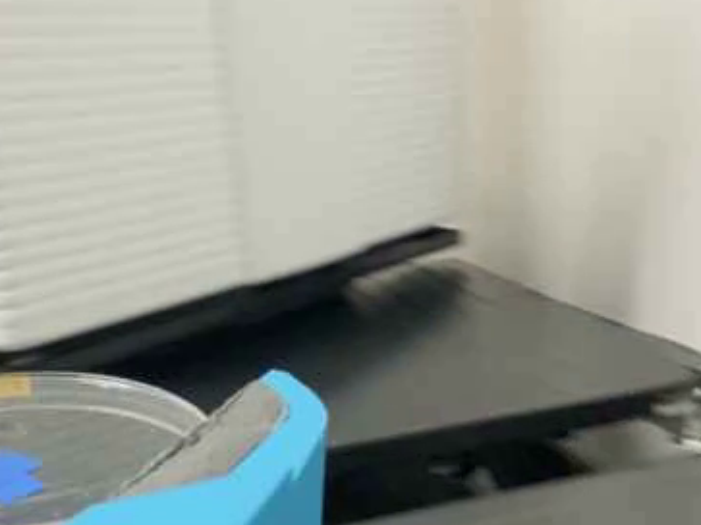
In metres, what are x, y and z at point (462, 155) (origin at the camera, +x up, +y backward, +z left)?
(0.065, -0.524, -0.067)

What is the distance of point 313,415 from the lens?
0.379 ft

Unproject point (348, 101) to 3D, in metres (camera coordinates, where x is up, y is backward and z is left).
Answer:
(0.083, -0.440, 0.002)

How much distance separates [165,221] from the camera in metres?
0.357

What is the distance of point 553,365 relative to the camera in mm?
365

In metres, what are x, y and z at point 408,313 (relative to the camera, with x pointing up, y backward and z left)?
(-0.028, -0.458, -0.031)

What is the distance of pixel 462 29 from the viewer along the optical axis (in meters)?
0.507

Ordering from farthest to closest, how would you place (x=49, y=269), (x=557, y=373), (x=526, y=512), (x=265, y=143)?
(x=265, y=143), (x=557, y=373), (x=49, y=269), (x=526, y=512)

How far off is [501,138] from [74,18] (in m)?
0.342

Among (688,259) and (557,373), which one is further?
(688,259)

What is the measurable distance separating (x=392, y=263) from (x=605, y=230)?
0.425 feet

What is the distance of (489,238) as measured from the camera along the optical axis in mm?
617

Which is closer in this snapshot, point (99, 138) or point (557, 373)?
point (99, 138)

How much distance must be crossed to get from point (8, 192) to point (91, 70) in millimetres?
59

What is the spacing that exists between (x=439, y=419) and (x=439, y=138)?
0.228 metres

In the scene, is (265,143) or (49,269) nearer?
(49,269)

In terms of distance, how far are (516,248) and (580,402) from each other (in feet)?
0.892

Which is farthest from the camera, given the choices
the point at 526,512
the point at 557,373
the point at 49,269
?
the point at 557,373

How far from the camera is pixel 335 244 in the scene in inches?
17.42

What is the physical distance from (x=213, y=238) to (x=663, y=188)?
0.251 m

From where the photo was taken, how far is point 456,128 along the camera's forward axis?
1.688ft

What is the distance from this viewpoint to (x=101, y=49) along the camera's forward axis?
1.076 feet

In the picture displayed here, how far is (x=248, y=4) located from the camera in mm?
381
